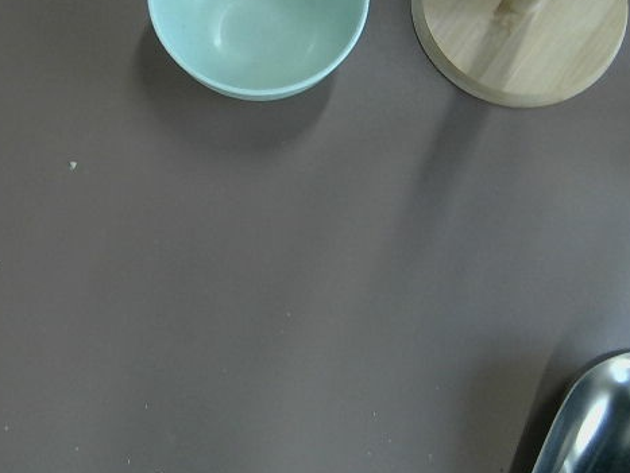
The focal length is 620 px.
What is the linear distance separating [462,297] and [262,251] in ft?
0.440

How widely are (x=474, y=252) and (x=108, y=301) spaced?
0.793 feet

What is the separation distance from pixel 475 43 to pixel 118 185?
0.852 feet

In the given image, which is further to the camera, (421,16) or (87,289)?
(421,16)

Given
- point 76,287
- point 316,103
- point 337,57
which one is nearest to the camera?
point 337,57

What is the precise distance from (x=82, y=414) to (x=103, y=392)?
0.018 meters

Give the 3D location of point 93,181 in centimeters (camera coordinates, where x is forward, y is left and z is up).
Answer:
(40.8, 14.7, 3.7)

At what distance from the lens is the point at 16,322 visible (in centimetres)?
39.2

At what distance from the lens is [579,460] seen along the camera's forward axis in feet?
1.257

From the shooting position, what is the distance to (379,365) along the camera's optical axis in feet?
1.327

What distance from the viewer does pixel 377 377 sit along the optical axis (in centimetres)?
40.3

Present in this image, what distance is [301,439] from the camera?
39.5cm

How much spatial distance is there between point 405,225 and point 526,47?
14.8 centimetres

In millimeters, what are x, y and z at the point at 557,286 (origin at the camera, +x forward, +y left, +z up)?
(420, -160, -33)

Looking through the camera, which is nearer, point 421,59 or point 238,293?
point 238,293

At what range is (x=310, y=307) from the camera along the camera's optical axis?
40.7 cm

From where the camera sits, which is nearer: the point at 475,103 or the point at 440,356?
the point at 440,356

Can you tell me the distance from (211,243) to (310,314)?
8.0cm

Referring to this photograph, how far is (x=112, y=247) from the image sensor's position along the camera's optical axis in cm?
40.3

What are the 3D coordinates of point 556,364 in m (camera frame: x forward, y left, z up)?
(0.412, -0.156, -0.083)

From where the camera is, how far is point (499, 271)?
419 millimetres

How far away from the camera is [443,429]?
402 millimetres

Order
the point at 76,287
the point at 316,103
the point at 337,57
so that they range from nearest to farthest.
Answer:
1. the point at 337,57
2. the point at 76,287
3. the point at 316,103
